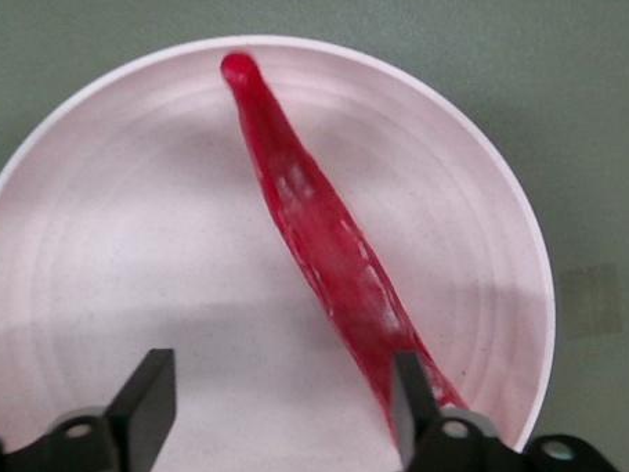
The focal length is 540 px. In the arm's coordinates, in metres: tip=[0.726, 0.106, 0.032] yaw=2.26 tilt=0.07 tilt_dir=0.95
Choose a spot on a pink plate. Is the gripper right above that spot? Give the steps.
Pink plate: pixel (78, 236)
Going straight down, the gripper lands at: (287, 323)
Error right in the picture ≈ -0.075 m
Error up in the picture ≈ 0.037 m
Picture right, in the arm's axes = (cos(yaw), sin(yaw)) = (cos(2.26), sin(2.26)) = (-0.636, 0.772)
Picture up, in the arm's axes = (-sin(yaw), cos(yaw)) = (-0.772, -0.636)
Move = error right · picture right + error up · picture up = -0.075 · (-0.636, 0.772) + 0.037 · (-0.772, -0.636) = (0.019, -0.081) m
New position = tip + move = (0.726, 0.106) + (0.019, -0.081) = (0.745, 0.025) m
Length of the move = √(0.019² + (-0.081)²) = 0.083 m
Lined up (within 0.02 m)? 0.083 ≥ 0.02, so no
